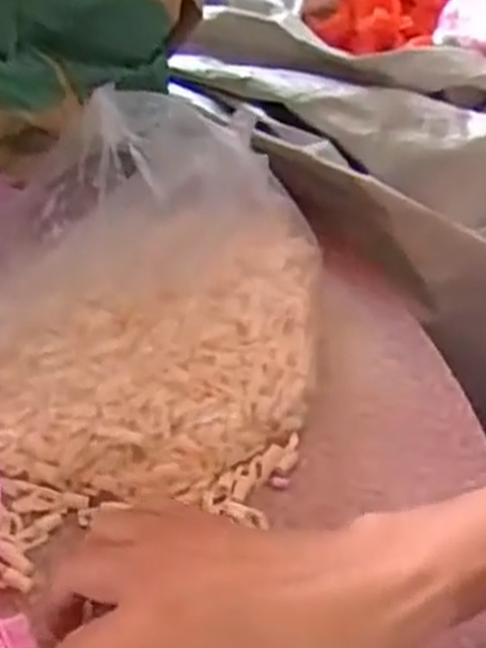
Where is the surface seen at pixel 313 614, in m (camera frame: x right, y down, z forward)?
(0.025, 0.101, 0.291)

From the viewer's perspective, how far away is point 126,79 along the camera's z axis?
58.3 centimetres

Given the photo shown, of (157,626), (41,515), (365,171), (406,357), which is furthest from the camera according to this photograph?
(365,171)

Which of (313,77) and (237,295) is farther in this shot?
(313,77)

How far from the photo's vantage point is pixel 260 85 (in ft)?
2.075

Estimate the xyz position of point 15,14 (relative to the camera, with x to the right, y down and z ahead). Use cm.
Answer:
(-12.4, -16.7, 48.2)

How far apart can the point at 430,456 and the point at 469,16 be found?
33.5 cm

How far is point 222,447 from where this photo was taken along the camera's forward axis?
0.429m

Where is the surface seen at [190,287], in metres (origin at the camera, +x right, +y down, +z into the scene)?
(-0.029, -0.020, 0.474)

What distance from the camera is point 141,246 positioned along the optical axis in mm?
470

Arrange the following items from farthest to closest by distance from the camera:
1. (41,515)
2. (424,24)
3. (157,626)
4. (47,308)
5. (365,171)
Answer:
(424,24) > (365,171) > (47,308) > (41,515) > (157,626)

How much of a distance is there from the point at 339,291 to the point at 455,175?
0.315ft

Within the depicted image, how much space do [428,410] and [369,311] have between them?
0.259ft

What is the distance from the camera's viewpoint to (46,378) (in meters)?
0.430

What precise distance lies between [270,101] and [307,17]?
14.2cm

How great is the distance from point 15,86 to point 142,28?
3.59 inches

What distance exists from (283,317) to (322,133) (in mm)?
177

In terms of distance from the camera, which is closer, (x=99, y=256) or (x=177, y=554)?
(x=177, y=554)

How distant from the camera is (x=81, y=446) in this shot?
423 mm

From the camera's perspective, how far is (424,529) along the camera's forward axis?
12.47 inches

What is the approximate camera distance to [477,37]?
0.617 meters

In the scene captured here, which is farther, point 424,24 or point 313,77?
point 424,24

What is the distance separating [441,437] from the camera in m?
0.462
